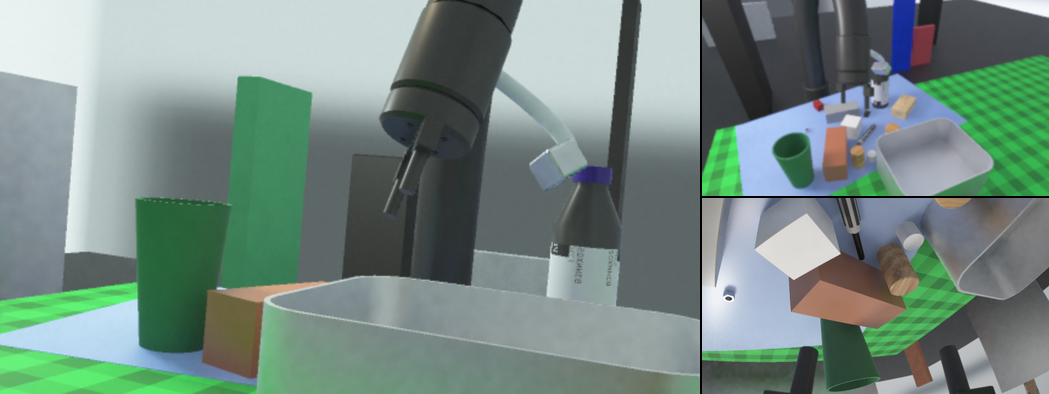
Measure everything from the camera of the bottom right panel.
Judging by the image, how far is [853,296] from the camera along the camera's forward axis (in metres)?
0.182

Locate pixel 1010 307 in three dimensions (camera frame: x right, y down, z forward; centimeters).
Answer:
(121.7, 9.8, 161.8)

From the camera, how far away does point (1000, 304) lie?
1705mm

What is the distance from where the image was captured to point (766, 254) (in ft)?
0.406

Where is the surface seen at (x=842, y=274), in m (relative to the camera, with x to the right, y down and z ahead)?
(-0.028, -0.018, 0.178)

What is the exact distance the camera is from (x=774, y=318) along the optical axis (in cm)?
26.1

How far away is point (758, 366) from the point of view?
19.77 inches

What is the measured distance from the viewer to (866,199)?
0.525ft

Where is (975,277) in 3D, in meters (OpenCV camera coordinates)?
(0.113, -0.021, 0.219)

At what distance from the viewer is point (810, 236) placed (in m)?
0.124

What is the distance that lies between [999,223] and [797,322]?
27.3cm

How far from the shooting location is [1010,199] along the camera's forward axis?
0.114 m

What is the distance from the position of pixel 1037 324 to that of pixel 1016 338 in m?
0.234

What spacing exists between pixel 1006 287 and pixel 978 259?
0.056 metres

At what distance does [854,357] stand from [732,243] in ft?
0.573

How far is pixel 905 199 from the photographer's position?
17.0cm
